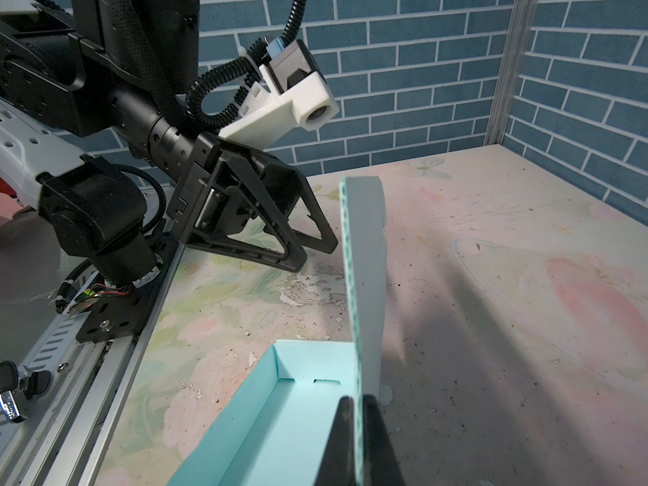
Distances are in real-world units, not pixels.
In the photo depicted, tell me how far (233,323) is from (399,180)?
0.417 meters

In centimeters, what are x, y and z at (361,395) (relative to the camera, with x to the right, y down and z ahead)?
(1.2, 4.3, 8.0)

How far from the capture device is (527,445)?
0.200 meters

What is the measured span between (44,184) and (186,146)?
183 millimetres

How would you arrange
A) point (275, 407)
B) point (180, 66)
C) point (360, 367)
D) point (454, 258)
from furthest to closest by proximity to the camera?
point (454, 258) → point (275, 407) → point (180, 66) → point (360, 367)

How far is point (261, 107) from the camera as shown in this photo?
0.714 ft

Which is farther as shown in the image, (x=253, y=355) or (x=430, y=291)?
(x=430, y=291)

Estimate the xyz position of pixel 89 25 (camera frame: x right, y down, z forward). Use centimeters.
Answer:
(-15.5, -13.6, 20.9)

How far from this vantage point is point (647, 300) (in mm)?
277

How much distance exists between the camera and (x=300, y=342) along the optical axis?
262 mm

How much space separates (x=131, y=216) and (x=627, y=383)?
554mm

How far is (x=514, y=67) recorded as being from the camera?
0.604 metres

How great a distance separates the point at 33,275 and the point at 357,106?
0.644 m

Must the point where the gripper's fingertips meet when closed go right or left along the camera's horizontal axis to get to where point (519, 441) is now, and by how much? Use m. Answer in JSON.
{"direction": "right", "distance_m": 0.152}

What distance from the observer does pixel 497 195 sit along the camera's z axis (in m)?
0.481

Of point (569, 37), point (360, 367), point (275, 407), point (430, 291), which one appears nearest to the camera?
point (360, 367)

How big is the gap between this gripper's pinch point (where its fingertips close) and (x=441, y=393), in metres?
0.198

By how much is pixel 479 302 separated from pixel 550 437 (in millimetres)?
139

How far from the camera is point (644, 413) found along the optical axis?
0.654ft

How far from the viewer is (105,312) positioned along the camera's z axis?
37.9 centimetres

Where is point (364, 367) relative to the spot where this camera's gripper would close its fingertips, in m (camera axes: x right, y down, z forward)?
(0.004, -0.017, -0.006)

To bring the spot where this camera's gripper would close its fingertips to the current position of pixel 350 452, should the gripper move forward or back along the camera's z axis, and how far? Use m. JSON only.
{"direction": "back", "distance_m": 0.025}

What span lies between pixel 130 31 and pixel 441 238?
0.394m

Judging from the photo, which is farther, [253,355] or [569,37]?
[569,37]

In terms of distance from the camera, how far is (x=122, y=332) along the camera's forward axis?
35.2 cm

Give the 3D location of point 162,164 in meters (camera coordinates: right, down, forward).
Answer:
(-0.129, -0.059, 0.240)

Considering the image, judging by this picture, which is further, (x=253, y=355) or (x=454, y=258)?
(x=454, y=258)
